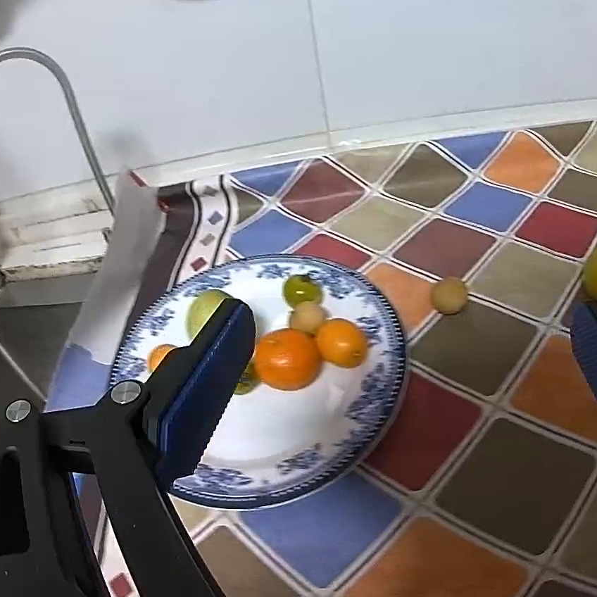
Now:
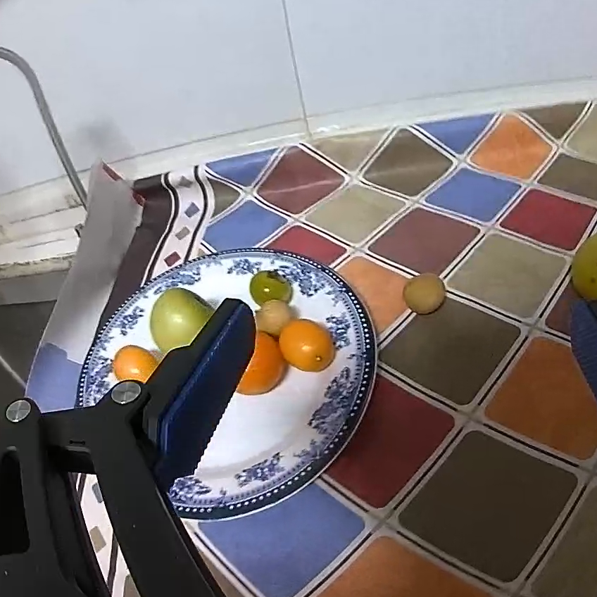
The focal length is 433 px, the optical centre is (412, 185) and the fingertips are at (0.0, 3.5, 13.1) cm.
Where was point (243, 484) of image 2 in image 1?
[286, 473]
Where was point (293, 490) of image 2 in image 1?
[335, 477]
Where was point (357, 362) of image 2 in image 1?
[391, 357]
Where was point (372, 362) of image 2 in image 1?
[404, 357]
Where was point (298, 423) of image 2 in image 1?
[336, 414]
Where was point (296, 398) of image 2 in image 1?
[333, 392]
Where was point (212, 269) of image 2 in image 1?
[242, 273]
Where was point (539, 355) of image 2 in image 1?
[556, 351]
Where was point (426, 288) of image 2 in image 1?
[450, 291]
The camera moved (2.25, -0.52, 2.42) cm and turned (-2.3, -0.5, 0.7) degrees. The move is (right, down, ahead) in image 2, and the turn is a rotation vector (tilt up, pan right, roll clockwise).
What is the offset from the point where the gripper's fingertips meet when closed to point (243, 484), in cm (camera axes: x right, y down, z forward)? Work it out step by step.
Same point in image 1: (286, 473)
Lens distortion: too large to triangulate
Depth ≈ 17.3 cm
Right of the camera ≈ -8.8 cm
Down from the camera ≈ 15.5 cm
Offset = (right, down, depth) - fingertips = (-8.8, 15.5, 17.3) - (0.0, 3.5, 13.1) = (-8.8, 12.0, 4.2) cm
Would closing now pinch that exact spot? no
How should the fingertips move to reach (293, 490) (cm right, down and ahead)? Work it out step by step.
Same point in image 1: (335, 477)
Lens distortion: too large to triangulate
Depth ≈ 17.0 cm
Right of the camera ≈ -5.9 cm
Down from the camera ≈ 15.1 cm
Offset = (right, down, depth) - fingertips = (-5.9, 15.1, 17.0) - (0.0, 3.5, 13.1) = (-5.9, 11.6, 3.9) cm
Would closing now pinch that exact spot? no
